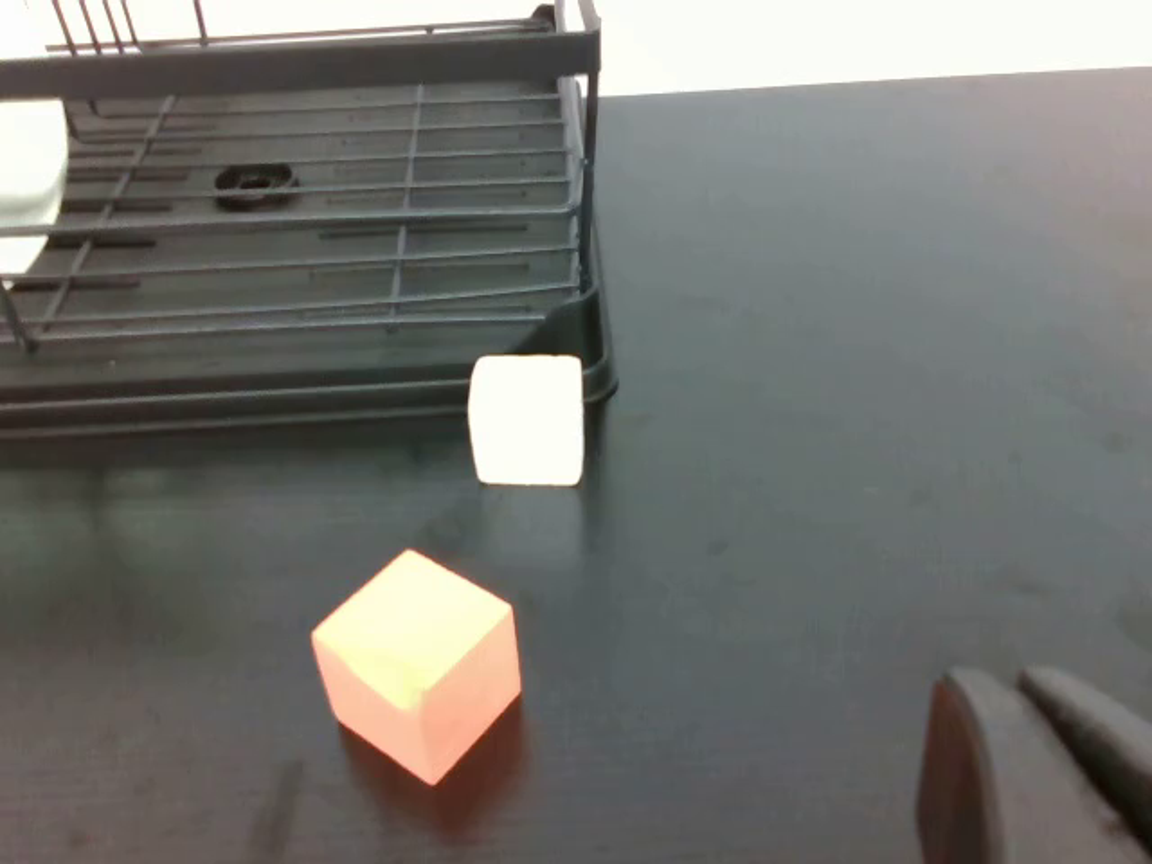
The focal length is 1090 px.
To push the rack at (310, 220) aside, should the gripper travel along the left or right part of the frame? Left.
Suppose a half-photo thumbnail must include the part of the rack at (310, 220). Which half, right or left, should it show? Left.
